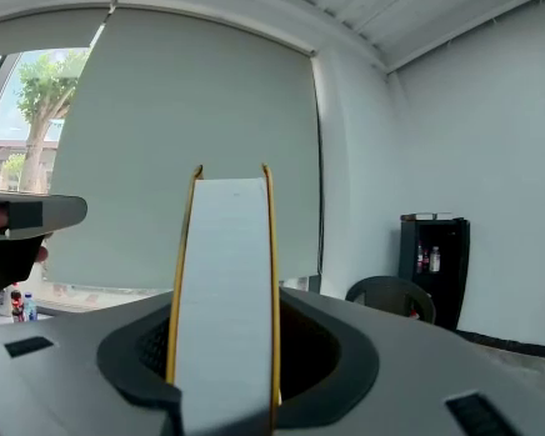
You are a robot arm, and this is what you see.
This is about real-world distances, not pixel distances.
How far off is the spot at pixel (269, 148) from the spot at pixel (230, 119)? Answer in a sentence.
I'd say 1.0 ft.
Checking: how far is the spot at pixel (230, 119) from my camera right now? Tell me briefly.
Maybe 3.5 ft.
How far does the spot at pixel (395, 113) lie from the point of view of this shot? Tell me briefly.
About 5.8 ft.
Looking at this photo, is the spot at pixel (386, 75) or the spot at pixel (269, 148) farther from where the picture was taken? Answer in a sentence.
The farther one is the spot at pixel (386, 75).
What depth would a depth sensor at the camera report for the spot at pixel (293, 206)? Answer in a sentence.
It's about 4.3 ft away.
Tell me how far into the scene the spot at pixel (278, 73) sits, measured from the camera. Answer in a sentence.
Its depth is about 4.1 ft.
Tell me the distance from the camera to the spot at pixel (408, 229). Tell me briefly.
Estimated at 4.5 ft.
